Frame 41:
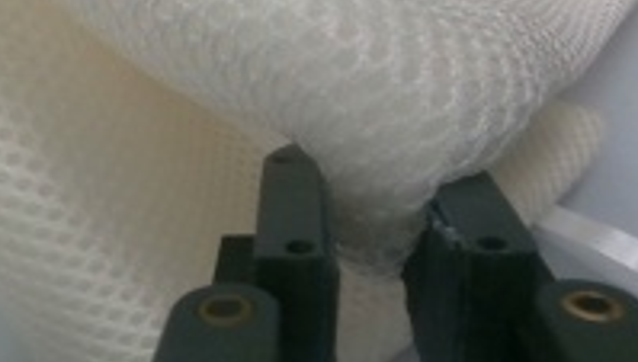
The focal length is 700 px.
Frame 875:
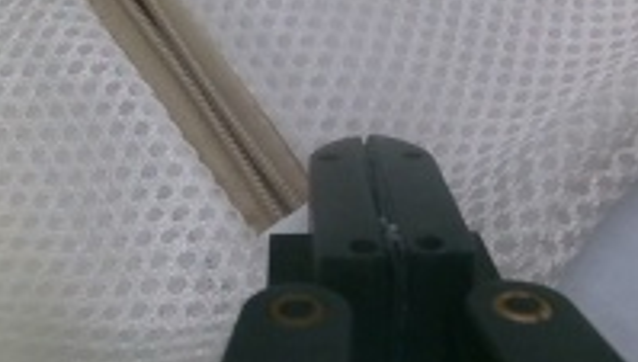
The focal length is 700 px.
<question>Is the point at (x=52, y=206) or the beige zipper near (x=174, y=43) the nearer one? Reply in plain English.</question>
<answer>The point at (x=52, y=206).</answer>
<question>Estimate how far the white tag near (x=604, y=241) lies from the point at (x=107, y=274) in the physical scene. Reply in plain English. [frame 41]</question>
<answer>They're about 12.8 cm apart.</answer>
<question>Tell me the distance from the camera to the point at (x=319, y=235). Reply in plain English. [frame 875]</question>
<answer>Looks like 7.4 cm.</answer>
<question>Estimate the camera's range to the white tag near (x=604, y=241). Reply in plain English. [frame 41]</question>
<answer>That's 18.3 cm.</answer>
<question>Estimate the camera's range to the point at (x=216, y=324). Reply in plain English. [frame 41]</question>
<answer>It's 6.6 cm away.</answer>
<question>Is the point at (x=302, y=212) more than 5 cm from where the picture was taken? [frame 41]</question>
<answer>Yes.</answer>
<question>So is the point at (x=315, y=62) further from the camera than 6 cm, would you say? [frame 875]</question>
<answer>Yes.</answer>
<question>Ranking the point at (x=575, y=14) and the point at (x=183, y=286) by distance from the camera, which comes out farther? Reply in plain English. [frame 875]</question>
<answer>That's the point at (x=575, y=14).</answer>
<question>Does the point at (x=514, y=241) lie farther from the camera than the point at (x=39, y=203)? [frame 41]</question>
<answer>No.</answer>
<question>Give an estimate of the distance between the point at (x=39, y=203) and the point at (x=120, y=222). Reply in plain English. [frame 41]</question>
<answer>My estimate is 1.4 cm.</answer>
